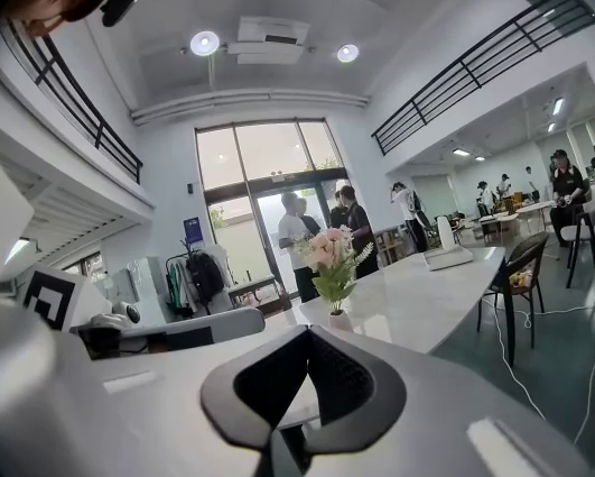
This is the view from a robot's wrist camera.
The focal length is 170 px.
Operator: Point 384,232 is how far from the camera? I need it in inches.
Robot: 99.4 inches
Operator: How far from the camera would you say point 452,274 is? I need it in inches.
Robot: 20.0 inches
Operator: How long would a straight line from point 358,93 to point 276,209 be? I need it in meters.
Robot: 4.216 meters
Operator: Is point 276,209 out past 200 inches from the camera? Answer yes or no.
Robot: no
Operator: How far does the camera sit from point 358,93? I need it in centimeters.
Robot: 393.1 centimeters
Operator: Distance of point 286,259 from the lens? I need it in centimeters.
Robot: 354.4 centimeters
